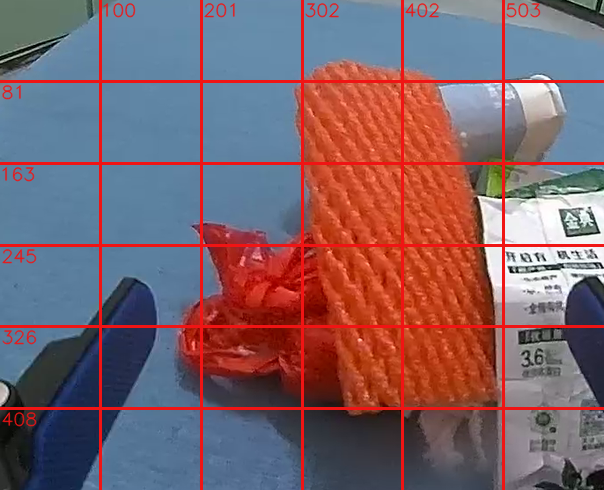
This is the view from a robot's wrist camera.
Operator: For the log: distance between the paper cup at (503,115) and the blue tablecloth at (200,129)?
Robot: 7 inches
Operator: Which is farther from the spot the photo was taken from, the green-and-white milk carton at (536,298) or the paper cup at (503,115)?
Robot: the paper cup
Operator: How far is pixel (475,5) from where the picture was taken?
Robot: 80 inches
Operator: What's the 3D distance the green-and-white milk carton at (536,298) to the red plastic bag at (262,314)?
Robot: 4 inches
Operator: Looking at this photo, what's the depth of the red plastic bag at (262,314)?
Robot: 7 inches
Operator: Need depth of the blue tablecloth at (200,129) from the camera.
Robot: 13 inches
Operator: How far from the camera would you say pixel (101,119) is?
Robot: 13 inches
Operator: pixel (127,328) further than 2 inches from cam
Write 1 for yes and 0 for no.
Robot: 1
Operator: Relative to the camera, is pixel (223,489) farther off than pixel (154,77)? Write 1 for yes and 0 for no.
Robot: 0
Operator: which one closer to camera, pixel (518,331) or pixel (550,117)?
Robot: pixel (518,331)
